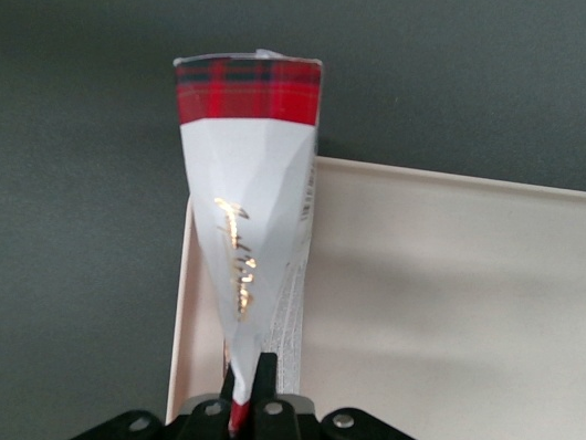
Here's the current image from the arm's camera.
1. Work out how far the spot at 102,306 is from the camera's viewpoint.
22.5 centimeters
2. how far is the spot at 275,7 from the spot at 116,205 in real life
13.6 centimeters
3. I need to know if the spot at 116,205 is closer than 11 centimeters to the camera. True or false?
false
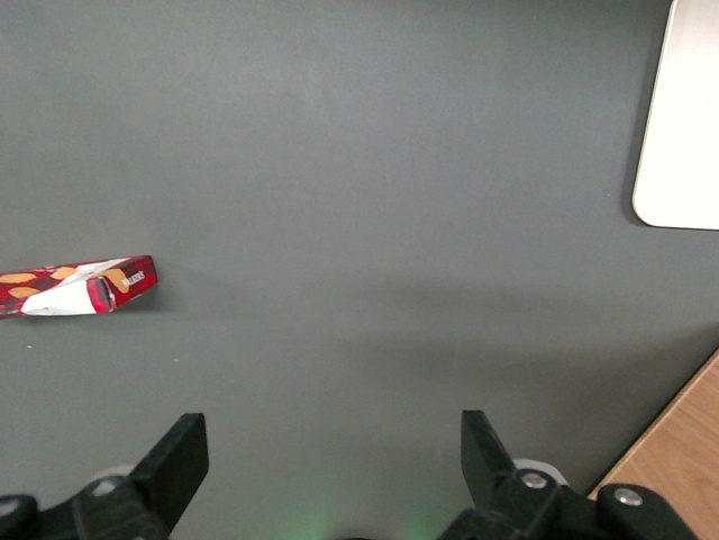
4. Work out how far the spot at 49,446 is from the camera's viewpoint.
65.8 centimeters
5. how far is the spot at 49,446 from the spot at 698,167 in real life
95.7 centimeters
6. I need to know if the spot at 200,107 is closer than 20 centimeters to the camera. True or false?
false
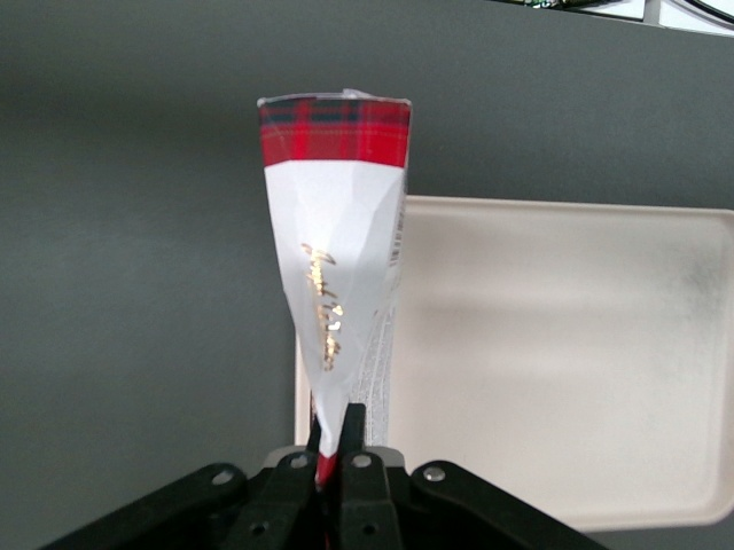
7. Work out how far the spot at 613,384 is from the camera's viewpoint.
35.9 centimeters
8. how far is the spot at 491,47 from the spot at 287,203 in real life
28.0 centimeters
9. I need to know if the spot at 153,52 is closer than 17 centimeters to the camera. True or false?
false
